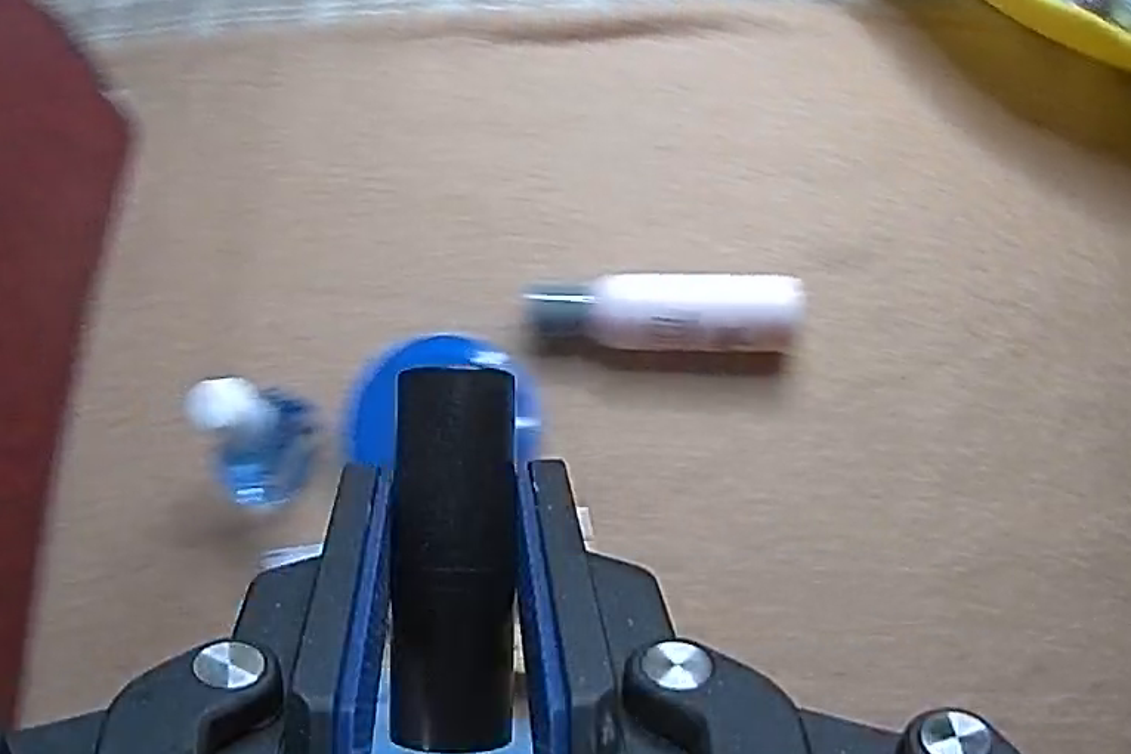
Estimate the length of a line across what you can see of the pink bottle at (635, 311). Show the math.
True size ≈ 7.3 cm
Opposite edges: (528, 310), (803, 315)
Size in the image = √((803 − 528)² + (315 − 310)²) = 275 px
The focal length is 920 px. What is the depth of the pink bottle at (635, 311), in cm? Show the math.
Depth = focal length × true size ÷ size in the image = 920 × 7.3 ÷ 275 = 24.4 cm
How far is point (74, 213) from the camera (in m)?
0.28
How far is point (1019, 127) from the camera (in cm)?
25.5
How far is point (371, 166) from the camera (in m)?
0.29
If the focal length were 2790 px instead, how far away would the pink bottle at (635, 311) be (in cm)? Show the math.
Depth = focal length × true size ÷ size in the image = 2790 × 7.3 ÷ 275 = 74.1 cm
